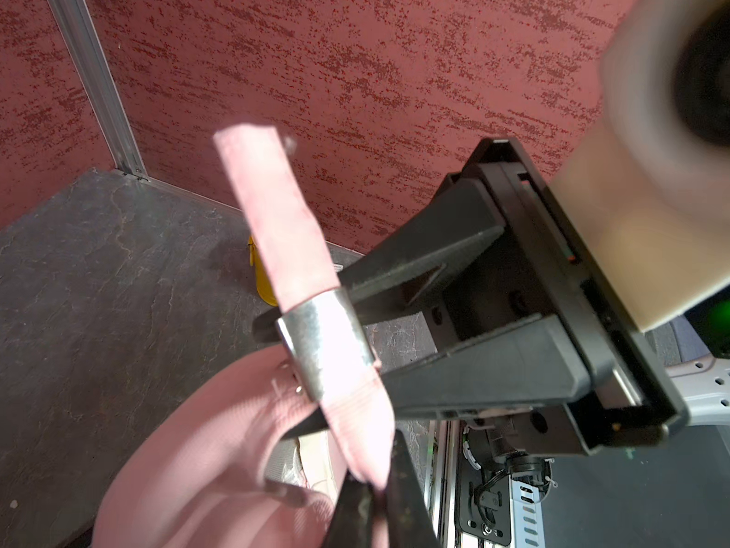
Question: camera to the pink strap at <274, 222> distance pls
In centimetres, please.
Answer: 7.2

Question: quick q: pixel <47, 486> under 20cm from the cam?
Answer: nope

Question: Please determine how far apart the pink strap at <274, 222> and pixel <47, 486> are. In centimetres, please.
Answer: 46.3

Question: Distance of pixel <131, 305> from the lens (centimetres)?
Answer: 47.2

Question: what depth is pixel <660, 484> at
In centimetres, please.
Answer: 45.9

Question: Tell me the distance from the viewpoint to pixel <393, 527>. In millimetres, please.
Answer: 62

